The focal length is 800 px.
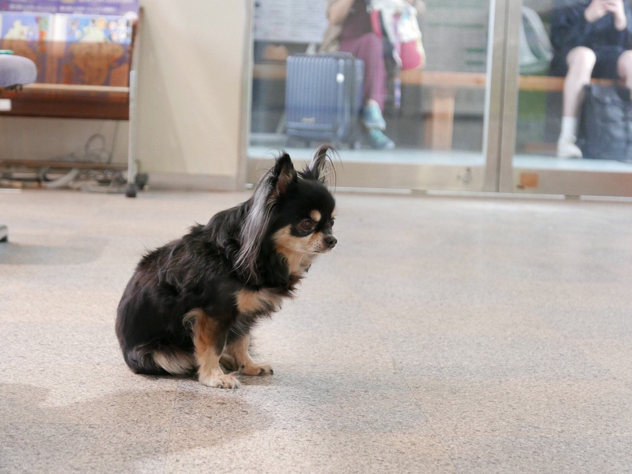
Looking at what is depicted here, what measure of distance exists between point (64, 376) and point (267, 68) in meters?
4.32

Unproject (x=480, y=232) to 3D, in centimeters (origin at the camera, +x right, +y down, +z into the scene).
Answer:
(87, -3, 424)

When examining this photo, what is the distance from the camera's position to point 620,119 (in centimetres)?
600

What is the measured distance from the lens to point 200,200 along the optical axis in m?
4.97

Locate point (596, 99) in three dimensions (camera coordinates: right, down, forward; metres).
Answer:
(2.09, -1.02, 5.98)

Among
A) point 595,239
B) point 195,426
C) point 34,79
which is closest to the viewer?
point 195,426

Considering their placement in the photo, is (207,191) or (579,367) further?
(207,191)

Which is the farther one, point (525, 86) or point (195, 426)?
point (525, 86)

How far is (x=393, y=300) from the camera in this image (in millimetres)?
2739

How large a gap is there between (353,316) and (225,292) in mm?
855

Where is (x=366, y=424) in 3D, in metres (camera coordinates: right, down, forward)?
(0.10, 0.38, 1.63)

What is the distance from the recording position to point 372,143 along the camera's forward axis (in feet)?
19.7

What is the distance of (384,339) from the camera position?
2273 millimetres

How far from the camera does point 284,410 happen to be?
1699mm

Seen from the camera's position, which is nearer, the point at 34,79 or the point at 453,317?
the point at 453,317

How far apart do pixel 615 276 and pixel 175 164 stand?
130 inches

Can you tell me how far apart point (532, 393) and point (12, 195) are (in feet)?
12.6

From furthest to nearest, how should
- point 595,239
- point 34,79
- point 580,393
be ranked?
point 595,239
point 34,79
point 580,393

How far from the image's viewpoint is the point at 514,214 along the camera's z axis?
4960 mm

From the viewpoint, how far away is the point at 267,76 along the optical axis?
231 inches

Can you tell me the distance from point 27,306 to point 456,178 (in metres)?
4.01

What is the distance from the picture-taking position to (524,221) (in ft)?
15.3

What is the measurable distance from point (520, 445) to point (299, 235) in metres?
0.61
